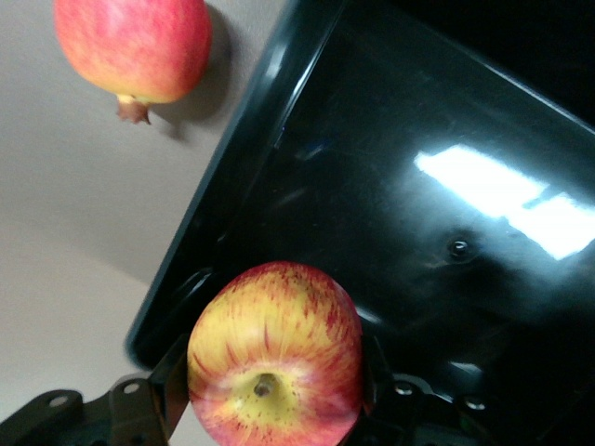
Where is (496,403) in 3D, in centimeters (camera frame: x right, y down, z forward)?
(5.7, 5.2, 10.4)

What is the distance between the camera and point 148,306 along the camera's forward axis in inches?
6.74

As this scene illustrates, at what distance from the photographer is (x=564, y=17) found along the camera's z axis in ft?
0.509

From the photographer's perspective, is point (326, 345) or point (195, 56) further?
point (195, 56)

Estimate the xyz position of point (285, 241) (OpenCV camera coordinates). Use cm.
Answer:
(-1.1, 1.0, 26.2)

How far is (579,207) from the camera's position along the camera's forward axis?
0.812 feet

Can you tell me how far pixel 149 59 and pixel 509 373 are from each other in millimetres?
326

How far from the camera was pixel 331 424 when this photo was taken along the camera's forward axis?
125 mm

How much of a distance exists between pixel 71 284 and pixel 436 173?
0.286 m

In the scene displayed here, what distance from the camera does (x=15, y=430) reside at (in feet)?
0.300

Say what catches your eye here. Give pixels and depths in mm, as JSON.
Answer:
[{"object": "apple", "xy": [274, 358], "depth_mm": 120}]

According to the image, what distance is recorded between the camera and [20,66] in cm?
24.0

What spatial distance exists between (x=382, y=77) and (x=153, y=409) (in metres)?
0.219

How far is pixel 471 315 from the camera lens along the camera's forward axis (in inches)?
10.63

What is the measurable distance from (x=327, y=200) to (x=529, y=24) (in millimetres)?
145

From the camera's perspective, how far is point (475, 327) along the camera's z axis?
0.893ft

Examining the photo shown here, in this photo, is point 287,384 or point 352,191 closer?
point 287,384
